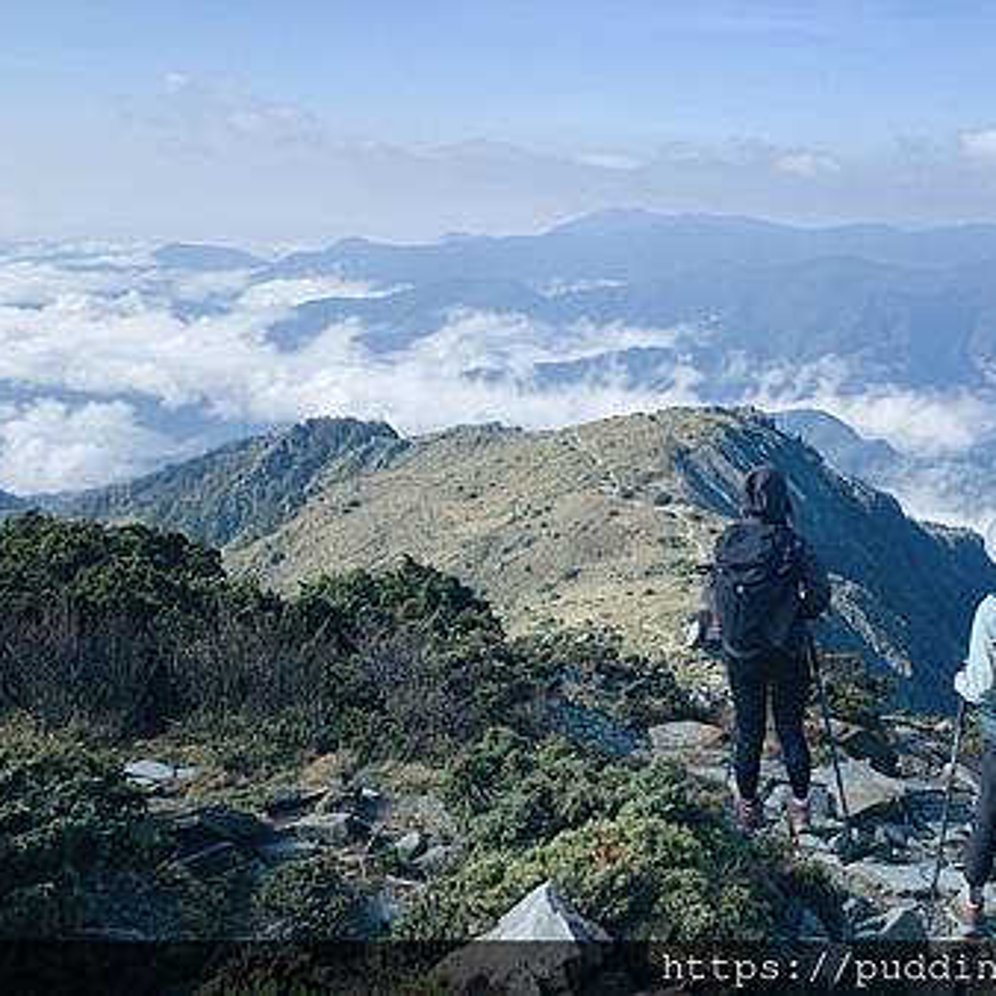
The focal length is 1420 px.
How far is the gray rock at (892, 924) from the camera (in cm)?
746.5
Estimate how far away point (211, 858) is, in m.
8.098
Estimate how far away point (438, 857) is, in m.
8.324
